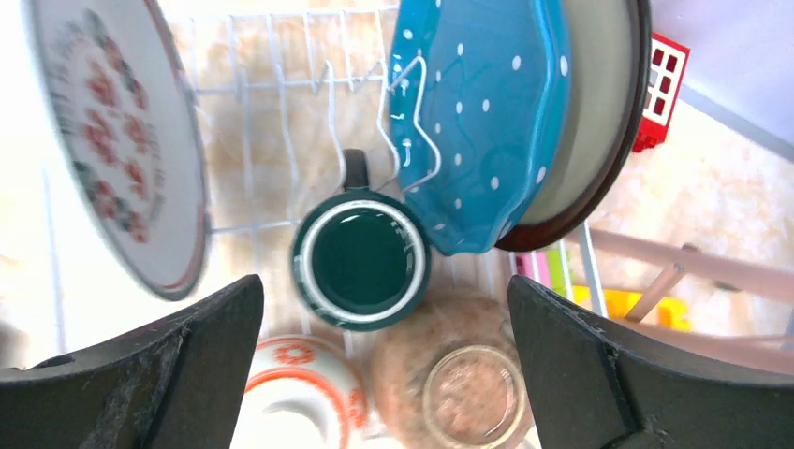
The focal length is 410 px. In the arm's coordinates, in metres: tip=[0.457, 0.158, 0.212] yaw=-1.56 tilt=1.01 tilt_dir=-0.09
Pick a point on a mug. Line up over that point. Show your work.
Mug: at (360, 258)
Spot straight below the gripper: (365, 282)
Gap right in the image ≈ -0.003 m
Gap up in the image ≈ 0.014 m
Image right, in the arm's axes = (cos(yaw), sin(yaw)) = (cos(-1.56), sin(-1.56)) = (0.011, -1.000)
Image up, in the arm's axes = (-sin(yaw), cos(yaw)) = (1.000, 0.011)
Move = gap right × image right + gap up × image up = -0.003 × (0.011, -1.000) + 0.014 × (1.000, 0.011) = (0.014, 0.003) m
Target = tip + move = (0.457, 0.158) + (0.014, 0.003) = (0.471, 0.161) m
Distance to move = √(0.014² + 0.003²) = 0.014 m
Lined up before the move (within 0.02 m)? 0.014 < 0.02, so yes
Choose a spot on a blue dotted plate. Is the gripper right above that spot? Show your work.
Blue dotted plate: at (477, 111)
Spot straight below the gripper: (365, 282)
Gap right in the image ≈ 0.063 m
Gap up in the image ≈ 0.099 m
Image right, in the arm's axes = (cos(yaw), sin(yaw)) = (cos(-1.56), sin(-1.56)) = (0.011, -1.000)
Image up, in the arm's axes = (-sin(yaw), cos(yaw)) = (1.000, 0.011)
Move = gap right × image right + gap up × image up = 0.063 × (0.011, -1.000) + 0.099 × (1.000, 0.011) = (0.100, -0.062) m
Target = tip + move = (0.457, 0.158) + (0.100, -0.062) = (0.557, 0.096) m
Distance to move = √(0.100² + (-0.062)²) = 0.118 m
Lined up (within 0.02 m)? 0.118 ≥ 0.02, so no
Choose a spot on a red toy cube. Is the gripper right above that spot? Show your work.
Red toy cube: at (660, 89)
Spot straight below the gripper: (365, 282)
Gap right in the image ≈ 0.268 m
Gap up in the image ≈ 0.171 m
Image right, in the arm's axes = (cos(yaw), sin(yaw)) = (cos(-1.56), sin(-1.56)) = (0.011, -1.000)
Image up, in the arm's axes = (-sin(yaw), cos(yaw)) = (1.000, 0.011)
Move = gap right × image right + gap up × image up = 0.268 × (0.011, -1.000) + 0.171 × (1.000, 0.011) = (0.174, -0.266) m
Target = tip + move = (0.457, 0.158) + (0.174, -0.266) = (0.631, -0.108) m
Distance to move = √(0.174² + (-0.266)²) = 0.318 m
Lined up (within 0.02 m)? 0.318 ≥ 0.02, so no
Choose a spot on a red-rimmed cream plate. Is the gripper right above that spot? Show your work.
Red-rimmed cream plate: at (599, 103)
Spot straight below the gripper: (365, 282)
Gap right in the image ≈ 0.106 m
Gap up in the image ≈ 0.086 m
Image right, in the arm's axes = (cos(yaw), sin(yaw)) = (cos(-1.56), sin(-1.56)) = (0.011, -1.000)
Image up, in the arm's axes = (-sin(yaw), cos(yaw)) = (1.000, 0.011)
Move = gap right × image right + gap up × image up = 0.106 × (0.011, -1.000) + 0.086 × (1.000, 0.011) = (0.087, -0.105) m
Target = tip + move = (0.457, 0.158) + (0.087, -0.105) = (0.544, 0.053) m
Distance to move = √(0.087² + (-0.105)²) = 0.136 m
Lined up (within 0.02 m)? 0.136 ≥ 0.02, so no
